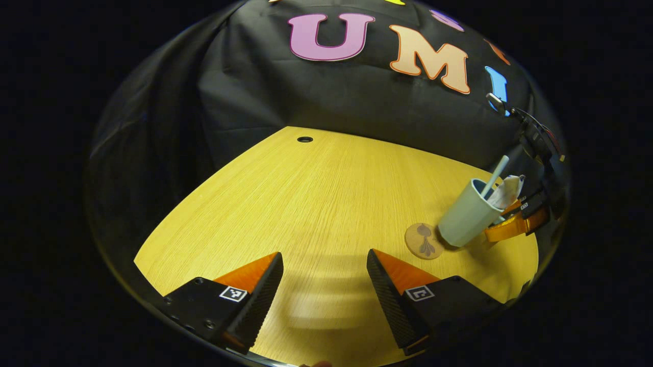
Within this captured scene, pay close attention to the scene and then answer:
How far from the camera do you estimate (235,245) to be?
19.9 cm

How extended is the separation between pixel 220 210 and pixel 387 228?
0.976 ft

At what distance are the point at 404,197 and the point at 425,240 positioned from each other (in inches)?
4.86

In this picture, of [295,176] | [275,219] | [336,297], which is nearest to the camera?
[336,297]

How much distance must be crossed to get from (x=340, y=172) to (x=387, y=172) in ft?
0.412

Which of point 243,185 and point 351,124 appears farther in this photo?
point 351,124

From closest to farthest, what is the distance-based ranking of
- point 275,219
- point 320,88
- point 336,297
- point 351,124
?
point 336,297 < point 275,219 < point 320,88 < point 351,124

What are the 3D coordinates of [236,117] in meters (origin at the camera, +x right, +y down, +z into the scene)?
(-0.364, -0.321, 0.530)

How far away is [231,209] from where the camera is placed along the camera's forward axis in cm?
25.6

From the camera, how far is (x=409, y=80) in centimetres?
40.7

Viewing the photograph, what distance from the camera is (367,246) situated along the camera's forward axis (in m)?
0.221

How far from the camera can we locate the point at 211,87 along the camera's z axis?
422 millimetres

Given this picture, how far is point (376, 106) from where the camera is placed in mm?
501

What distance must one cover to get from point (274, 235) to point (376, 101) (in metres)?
0.566

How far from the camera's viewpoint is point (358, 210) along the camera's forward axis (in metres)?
0.281

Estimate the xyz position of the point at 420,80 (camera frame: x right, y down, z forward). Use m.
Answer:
(0.340, -0.443, 0.393)

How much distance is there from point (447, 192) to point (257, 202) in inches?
17.86

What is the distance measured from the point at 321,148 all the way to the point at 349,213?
288 millimetres

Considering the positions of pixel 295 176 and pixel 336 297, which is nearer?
pixel 336 297

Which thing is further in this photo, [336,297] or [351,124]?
[351,124]

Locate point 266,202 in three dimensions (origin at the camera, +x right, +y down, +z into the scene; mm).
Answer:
(-110, 31, 279)

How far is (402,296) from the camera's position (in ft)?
0.220

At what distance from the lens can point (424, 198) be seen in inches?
12.80
